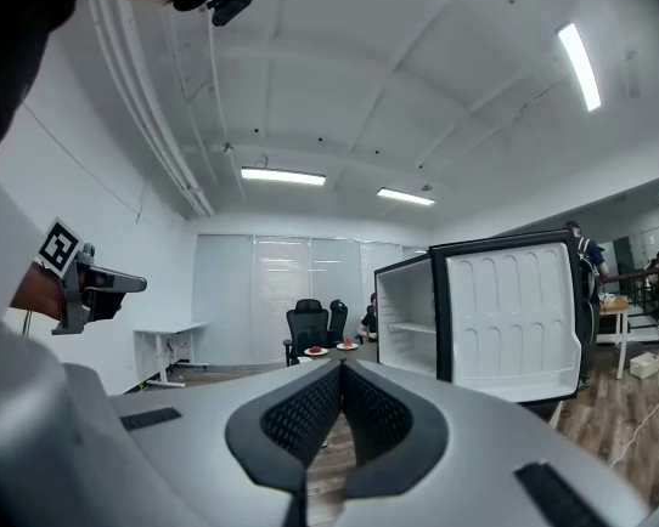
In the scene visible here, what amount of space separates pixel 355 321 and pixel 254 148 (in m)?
3.735

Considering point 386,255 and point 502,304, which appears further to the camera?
point 386,255

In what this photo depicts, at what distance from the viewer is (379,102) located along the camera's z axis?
7.005 ft

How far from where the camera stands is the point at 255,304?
3.218 metres

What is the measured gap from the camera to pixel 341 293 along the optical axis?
367.7 centimetres

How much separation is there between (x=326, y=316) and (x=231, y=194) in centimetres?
317.6

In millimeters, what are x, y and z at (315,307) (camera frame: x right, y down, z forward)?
(-179, 553, 2248)

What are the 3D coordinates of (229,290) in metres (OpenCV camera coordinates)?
(-1.840, 0.487, 3.153)

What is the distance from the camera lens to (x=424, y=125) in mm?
2410

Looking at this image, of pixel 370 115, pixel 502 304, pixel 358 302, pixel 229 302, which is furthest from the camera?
pixel 358 302

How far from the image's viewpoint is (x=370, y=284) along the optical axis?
3.871 metres

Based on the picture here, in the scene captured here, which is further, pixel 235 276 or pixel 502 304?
pixel 235 276

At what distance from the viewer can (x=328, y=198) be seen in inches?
160.75

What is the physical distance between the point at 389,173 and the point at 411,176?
0.518 metres

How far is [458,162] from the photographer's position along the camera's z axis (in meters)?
2.951

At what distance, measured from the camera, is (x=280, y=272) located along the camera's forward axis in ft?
11.374

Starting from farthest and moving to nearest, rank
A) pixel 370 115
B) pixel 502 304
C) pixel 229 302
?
pixel 229 302 → pixel 370 115 → pixel 502 304

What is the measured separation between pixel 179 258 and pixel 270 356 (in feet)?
8.244

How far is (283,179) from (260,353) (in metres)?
2.967

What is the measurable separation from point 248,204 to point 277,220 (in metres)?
0.702

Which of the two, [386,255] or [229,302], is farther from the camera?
[386,255]

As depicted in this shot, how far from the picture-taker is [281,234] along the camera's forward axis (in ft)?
11.933

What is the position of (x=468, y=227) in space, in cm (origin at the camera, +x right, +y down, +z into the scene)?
(306.6, -82.7, 337.6)
